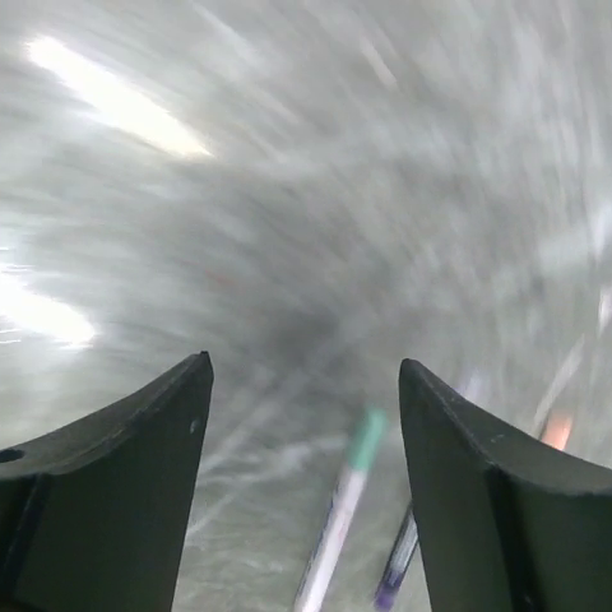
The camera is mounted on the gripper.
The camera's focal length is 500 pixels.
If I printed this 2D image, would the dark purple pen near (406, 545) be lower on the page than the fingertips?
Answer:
yes
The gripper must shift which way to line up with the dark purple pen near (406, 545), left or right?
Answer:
right
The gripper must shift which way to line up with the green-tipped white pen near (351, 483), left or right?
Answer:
right
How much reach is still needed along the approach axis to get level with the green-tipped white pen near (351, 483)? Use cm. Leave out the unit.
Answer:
1.2
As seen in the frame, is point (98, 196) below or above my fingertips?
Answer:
above
